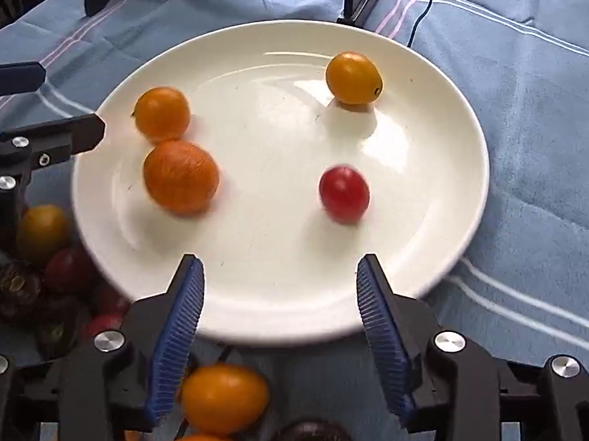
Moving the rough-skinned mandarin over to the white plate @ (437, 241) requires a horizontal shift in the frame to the right.
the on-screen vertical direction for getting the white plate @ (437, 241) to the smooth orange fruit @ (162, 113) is up
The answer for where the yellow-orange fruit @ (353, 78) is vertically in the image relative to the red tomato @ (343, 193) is up.
